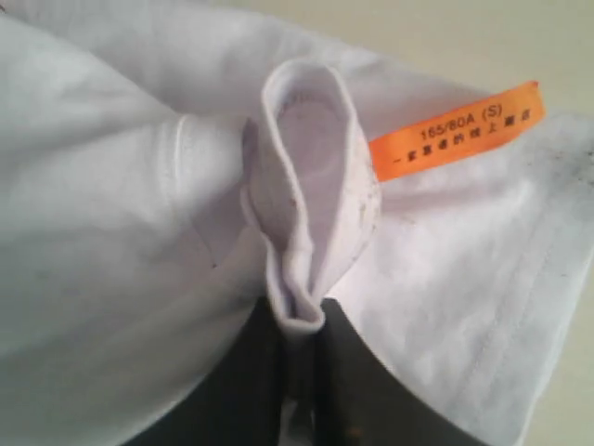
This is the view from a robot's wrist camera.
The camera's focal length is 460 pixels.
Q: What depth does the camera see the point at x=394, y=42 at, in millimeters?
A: approx. 172 millimeters
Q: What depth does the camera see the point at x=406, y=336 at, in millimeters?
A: approx. 163 millimeters
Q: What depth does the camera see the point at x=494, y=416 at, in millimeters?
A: approx. 154 millimeters
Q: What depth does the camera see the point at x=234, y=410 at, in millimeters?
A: approx. 69 millimeters
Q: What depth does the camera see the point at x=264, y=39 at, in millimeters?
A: approx. 177 millimeters
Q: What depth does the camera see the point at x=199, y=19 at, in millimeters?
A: approx. 179 millimeters
